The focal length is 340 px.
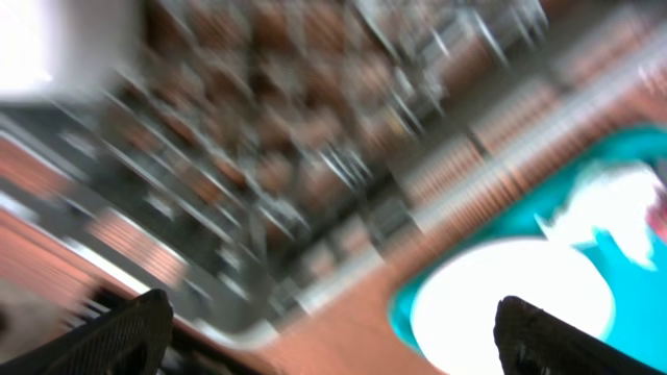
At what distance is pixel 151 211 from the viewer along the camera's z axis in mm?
259

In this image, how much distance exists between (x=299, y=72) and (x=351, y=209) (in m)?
0.108

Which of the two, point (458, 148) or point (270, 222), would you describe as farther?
point (270, 222)

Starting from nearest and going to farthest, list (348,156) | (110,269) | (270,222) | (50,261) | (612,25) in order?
(612,25), (110,269), (348,156), (270,222), (50,261)

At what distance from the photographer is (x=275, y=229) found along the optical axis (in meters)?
0.297

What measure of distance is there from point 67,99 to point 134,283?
14.6cm

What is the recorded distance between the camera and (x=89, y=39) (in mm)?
170

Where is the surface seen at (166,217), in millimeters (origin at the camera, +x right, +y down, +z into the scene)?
(-134, 23, 267)

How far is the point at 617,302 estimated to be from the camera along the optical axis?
357 mm

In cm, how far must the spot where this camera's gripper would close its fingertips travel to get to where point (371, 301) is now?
28.4

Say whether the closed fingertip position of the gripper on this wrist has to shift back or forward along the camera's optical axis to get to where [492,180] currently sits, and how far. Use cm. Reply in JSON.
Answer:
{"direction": "forward", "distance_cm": 8.4}

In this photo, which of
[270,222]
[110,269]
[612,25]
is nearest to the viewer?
[612,25]

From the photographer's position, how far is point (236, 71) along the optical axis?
0.241 meters

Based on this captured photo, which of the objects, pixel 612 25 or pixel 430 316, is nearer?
pixel 612 25

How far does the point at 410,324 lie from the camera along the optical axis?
367 mm

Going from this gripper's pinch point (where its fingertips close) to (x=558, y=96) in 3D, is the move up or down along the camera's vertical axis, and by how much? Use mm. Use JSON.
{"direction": "up", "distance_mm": 81}

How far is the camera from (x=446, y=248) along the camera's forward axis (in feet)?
1.079

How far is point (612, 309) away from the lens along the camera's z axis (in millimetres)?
361

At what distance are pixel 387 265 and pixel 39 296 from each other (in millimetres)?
371

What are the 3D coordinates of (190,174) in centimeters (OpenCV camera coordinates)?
(-11.8, -1.1, 27.6)

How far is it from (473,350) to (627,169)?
9.66 inches

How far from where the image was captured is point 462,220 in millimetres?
314

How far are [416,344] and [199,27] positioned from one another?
363 mm

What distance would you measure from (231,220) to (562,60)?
260 millimetres

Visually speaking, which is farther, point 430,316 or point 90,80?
point 430,316

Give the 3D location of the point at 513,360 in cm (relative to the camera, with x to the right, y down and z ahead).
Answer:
(4.6, 4.4, 8.6)

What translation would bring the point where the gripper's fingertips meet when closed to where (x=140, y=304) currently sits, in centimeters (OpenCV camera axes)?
(-4.6, -0.5, -1.4)
